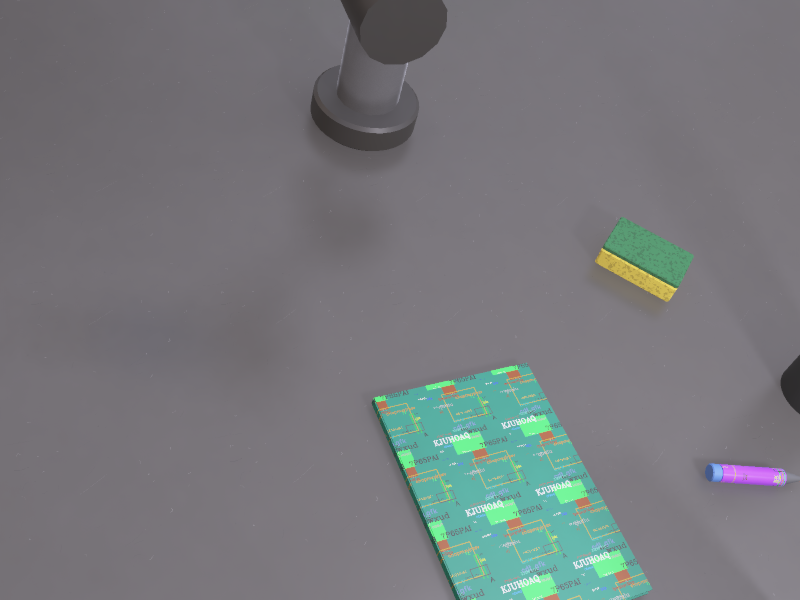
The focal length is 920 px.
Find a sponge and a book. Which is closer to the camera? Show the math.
Sponge: at (644, 259), depth ≈ 101.8 cm
Book: at (506, 492), depth ≈ 81.9 cm
Comparison: 81.9 < 101.8
Closer to the camera: book
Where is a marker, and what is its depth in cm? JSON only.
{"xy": [749, 475], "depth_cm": 87.8}
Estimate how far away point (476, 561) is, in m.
0.77
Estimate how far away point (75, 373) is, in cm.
81.7
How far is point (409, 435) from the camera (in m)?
0.84
